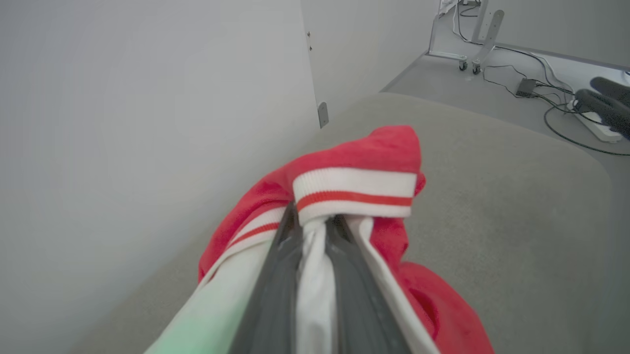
Q: Between the point at [59, 118] and the point at [139, 102], how much farther out is the latter in centimetres? Tell me briefly.
A: It's 7.2 centimetres deeper.
Q: Which sits further from the lens, the point at [207, 196] or the point at [449, 134]? Tell me briefly.
A: The point at [207, 196] sits farther back.
Q: The point at [530, 265]: more than 20 centimetres from the lens or not?
A: yes
